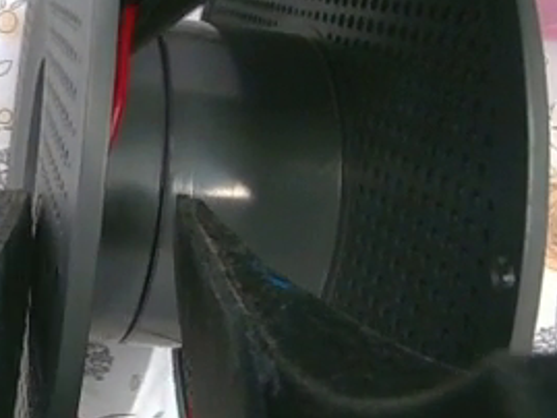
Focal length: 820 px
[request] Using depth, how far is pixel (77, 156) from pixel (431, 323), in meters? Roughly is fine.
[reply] 0.07 meters
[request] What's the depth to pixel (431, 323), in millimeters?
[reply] 153 millimeters
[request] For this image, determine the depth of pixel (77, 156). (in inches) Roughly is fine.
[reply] 4 inches
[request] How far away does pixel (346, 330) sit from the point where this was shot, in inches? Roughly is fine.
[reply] 3 inches
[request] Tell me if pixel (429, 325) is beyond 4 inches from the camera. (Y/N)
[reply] Y
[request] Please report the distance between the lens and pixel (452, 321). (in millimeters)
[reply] 147 millimeters
